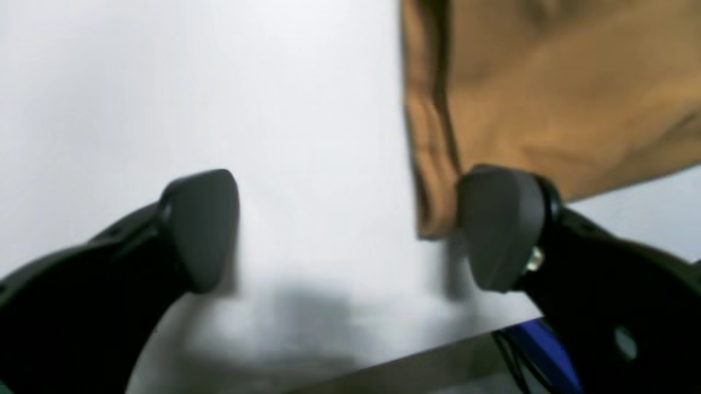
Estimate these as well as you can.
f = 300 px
Question: Distance between the spot at (227, 176) and the spot at (97, 117) please
Measure in meters.
Answer: around 0.051 m

Question: Distance between the spot at (533, 82) and the spot at (87, 139) please
Measure in meters.
Answer: around 0.179 m

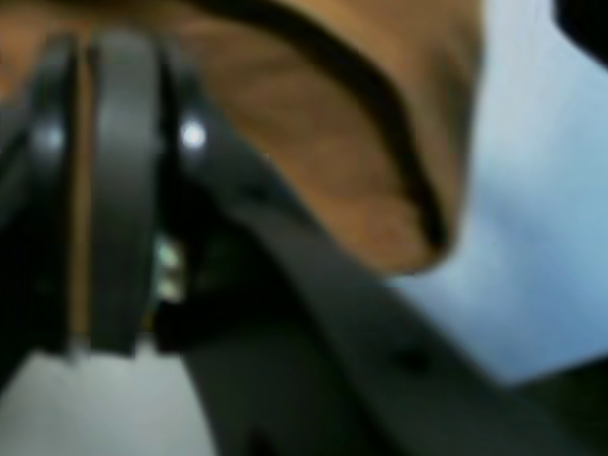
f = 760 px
Question: Distance between the spot at (329, 286) and the spot at (536, 96) please
Measure in meters.
Answer: around 0.322 m

Question: Distance between the spot at (506, 441) and the spot at (267, 413) please
Measure in meters.
Answer: around 0.026 m

